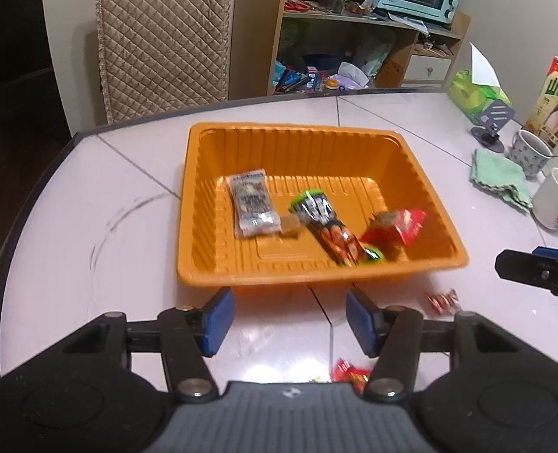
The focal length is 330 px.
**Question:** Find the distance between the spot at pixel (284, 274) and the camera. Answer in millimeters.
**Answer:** 256 mm

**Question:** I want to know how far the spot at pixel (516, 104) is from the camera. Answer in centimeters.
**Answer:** 98.1 cm

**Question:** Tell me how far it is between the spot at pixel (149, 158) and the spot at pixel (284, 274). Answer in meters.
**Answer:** 0.278 m

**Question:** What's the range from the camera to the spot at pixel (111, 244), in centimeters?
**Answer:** 32.9 cm

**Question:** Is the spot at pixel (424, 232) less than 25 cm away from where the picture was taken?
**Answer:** no

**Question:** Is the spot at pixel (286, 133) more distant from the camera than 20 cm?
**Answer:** yes

